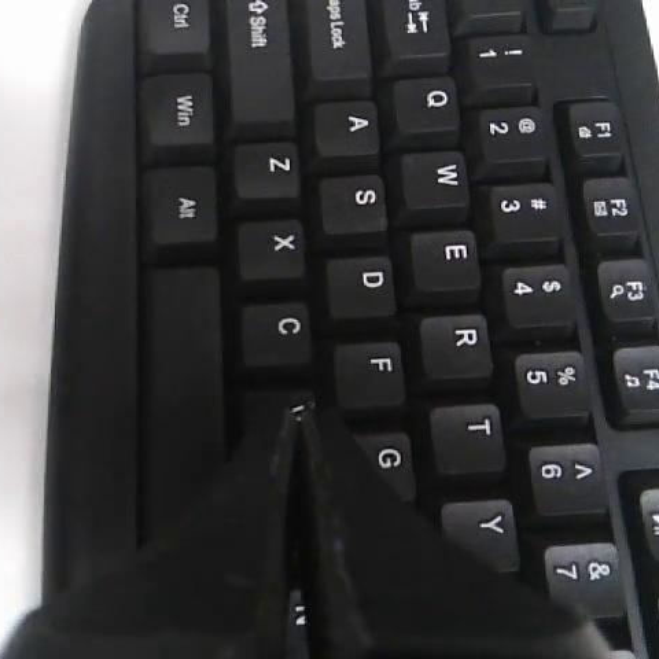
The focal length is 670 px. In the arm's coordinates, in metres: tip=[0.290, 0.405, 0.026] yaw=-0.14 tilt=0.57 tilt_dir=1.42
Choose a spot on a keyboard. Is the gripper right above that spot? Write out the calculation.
Keyboard: pixel (397, 213)
Spot straight below the gripper: (293, 487)
Gap right in the picture: about 0.023 m
Gap up in the picture: about 0.060 m
Picture right, in the arm's axes = (cos(yaw), sin(yaw)) = (cos(-0.14), sin(-0.14)) = (0.990, -0.140)
Picture up, in the arm's axes = (-sin(yaw), cos(yaw)) = (0.140, 0.990)
Move = gap right * picture right + gap up * picture up = 0.023 * (0.990, -0.140) + 0.060 * (0.140, 0.990) = (0.031, 0.056) m
Target = tip + move = (0.290, 0.405) + (0.031, 0.056) = (0.321, 0.461) m
Length of the move = sqrt(0.031^2 + 0.056^2) = 0.064 m
Lined up (within 0.02 m)? 0.064 >= 0.02, so no
